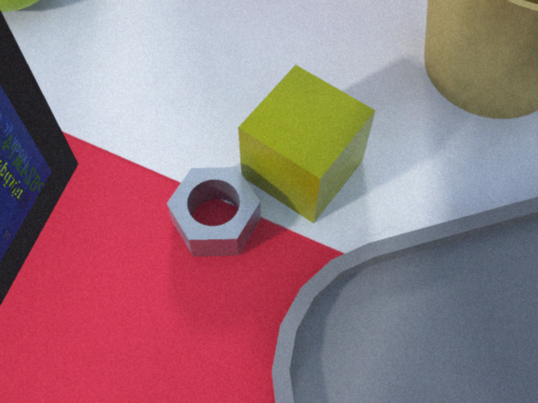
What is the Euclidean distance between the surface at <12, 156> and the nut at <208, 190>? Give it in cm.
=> 13.4 centimeters
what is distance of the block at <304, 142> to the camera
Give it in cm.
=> 24.2 centimeters
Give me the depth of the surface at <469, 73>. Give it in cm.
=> 26.9 centimeters
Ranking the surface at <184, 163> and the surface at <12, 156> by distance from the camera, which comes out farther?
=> the surface at <184, 163>
